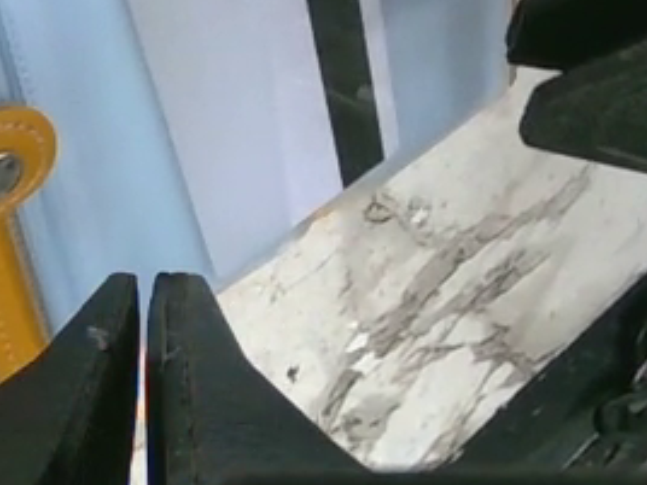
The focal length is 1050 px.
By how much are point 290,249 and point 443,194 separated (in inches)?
2.30

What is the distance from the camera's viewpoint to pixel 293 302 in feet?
0.86

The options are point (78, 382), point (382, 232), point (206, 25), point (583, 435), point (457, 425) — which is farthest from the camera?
point (583, 435)

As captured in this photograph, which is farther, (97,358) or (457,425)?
(457,425)

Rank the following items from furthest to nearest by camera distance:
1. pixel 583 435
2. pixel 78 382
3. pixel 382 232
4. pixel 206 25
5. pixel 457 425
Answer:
1. pixel 583 435
2. pixel 457 425
3. pixel 382 232
4. pixel 206 25
5. pixel 78 382

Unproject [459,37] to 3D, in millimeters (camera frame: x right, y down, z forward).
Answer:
(31, -48, 245)

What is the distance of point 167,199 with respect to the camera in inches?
7.83

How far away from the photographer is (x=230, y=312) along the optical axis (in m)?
0.24

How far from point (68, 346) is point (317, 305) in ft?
0.53

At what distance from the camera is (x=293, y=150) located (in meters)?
0.22

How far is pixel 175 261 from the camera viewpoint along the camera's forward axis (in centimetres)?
20.7

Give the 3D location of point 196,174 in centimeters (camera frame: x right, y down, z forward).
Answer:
(-2.5, -1.3, 20.2)

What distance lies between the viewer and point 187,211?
0.20 metres

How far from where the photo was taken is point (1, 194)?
0.16 meters

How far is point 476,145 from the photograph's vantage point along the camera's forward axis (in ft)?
0.96

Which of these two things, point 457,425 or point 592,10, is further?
point 457,425

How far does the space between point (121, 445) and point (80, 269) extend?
0.268 ft

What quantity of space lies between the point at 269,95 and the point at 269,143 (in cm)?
1.1

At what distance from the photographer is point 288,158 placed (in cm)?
21.8

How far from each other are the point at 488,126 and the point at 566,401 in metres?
0.17

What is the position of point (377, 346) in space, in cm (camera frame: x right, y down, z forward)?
(1.4, 2.9, 30.1)

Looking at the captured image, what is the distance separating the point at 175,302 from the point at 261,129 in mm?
87
